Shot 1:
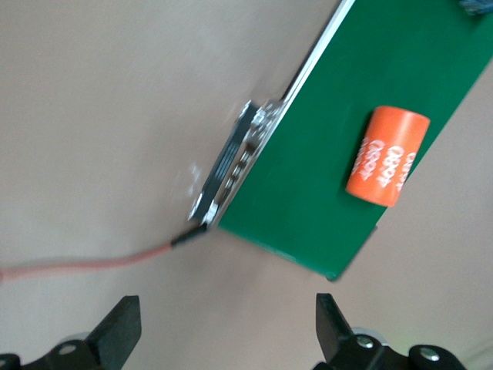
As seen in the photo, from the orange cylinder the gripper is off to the left.
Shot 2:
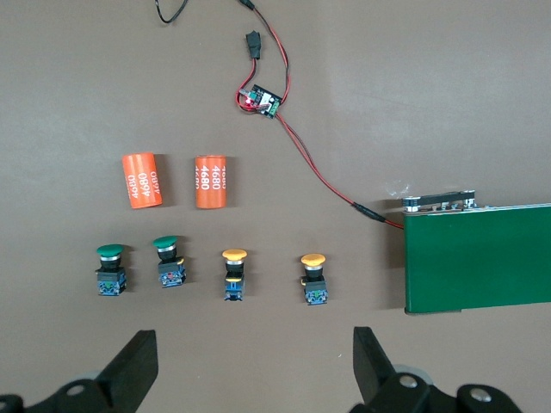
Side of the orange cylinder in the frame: left.
